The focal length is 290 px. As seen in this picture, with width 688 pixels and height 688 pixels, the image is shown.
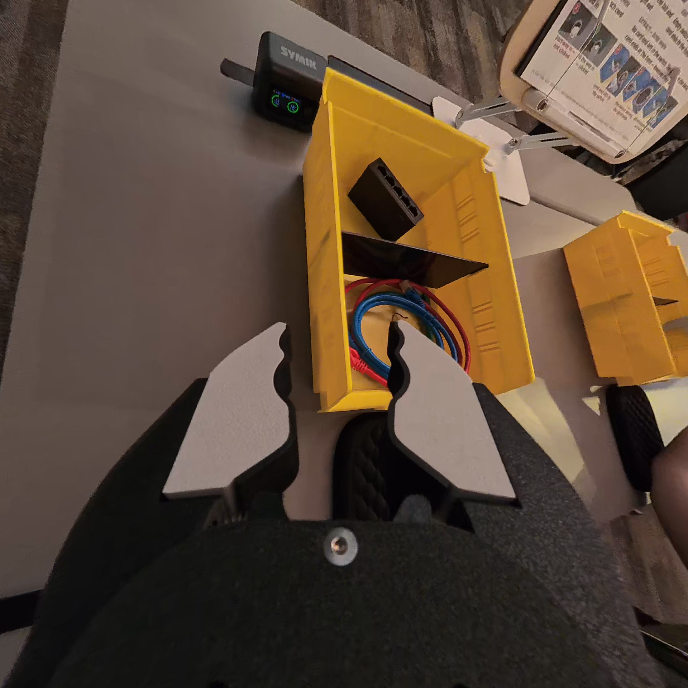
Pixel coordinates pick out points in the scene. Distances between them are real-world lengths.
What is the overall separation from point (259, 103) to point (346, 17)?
198.8cm

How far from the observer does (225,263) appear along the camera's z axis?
283 mm

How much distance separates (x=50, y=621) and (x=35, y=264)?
0.915ft

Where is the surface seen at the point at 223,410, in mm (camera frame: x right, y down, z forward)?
(-34, 18, 80)

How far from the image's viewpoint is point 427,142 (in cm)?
32.6

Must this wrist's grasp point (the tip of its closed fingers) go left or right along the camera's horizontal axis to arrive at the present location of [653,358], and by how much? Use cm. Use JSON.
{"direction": "right", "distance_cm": 49.4}

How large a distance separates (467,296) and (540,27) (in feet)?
0.93

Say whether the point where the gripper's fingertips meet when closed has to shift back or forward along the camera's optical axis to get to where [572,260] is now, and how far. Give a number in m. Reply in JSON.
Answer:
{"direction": "forward", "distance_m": 0.423}

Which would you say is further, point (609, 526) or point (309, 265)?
point (609, 526)

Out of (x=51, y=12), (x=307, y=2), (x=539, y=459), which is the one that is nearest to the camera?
(x=539, y=459)

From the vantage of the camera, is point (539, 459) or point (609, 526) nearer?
point (539, 459)

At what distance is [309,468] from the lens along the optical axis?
0.901 ft

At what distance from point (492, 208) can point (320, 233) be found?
8.35 inches

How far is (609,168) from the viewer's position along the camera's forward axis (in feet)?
8.35

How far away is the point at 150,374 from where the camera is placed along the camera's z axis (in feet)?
0.78

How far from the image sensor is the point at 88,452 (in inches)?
8.29

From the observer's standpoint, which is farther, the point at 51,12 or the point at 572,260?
the point at 51,12

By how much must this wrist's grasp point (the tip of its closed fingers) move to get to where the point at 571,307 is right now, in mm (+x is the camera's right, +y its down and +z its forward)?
(432, -60, 403)

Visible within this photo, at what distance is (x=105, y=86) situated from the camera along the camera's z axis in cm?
26.9

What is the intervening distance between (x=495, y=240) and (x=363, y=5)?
230.6 centimetres

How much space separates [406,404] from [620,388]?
656mm

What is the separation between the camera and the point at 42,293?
218mm

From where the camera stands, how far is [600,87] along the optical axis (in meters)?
0.36

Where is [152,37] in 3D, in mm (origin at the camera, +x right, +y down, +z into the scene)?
(-199, -320, 301)

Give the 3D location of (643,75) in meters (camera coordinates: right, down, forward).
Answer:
(0.373, -0.335, 0.360)

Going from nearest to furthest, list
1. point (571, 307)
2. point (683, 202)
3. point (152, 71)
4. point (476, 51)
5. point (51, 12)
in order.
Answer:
point (152, 71)
point (571, 307)
point (51, 12)
point (683, 202)
point (476, 51)

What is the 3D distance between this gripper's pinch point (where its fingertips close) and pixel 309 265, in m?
0.18
